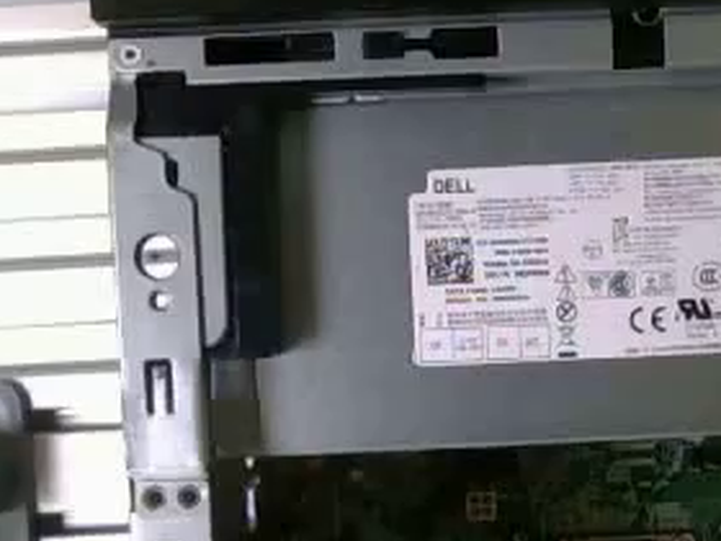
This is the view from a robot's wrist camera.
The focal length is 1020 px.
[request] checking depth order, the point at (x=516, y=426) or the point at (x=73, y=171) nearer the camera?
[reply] point at (x=516, y=426)
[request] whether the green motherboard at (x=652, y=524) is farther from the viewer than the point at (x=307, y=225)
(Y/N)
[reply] Y
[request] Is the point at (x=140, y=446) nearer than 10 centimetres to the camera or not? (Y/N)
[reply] N
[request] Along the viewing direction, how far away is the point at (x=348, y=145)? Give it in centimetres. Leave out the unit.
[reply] 22.3
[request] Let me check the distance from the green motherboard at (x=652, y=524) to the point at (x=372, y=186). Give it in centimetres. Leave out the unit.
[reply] 20.2
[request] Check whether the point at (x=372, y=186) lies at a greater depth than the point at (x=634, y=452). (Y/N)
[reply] N
